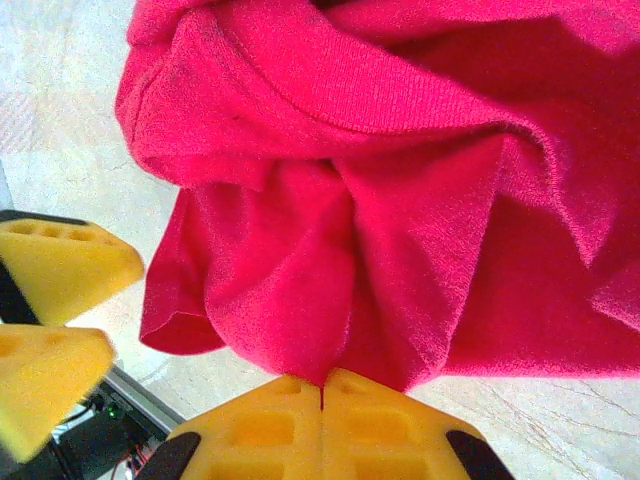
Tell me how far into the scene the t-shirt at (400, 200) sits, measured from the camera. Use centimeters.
Depth: 10.9 cm.
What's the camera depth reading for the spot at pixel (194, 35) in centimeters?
Close to 9.7 cm.
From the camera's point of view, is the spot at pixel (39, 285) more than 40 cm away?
no
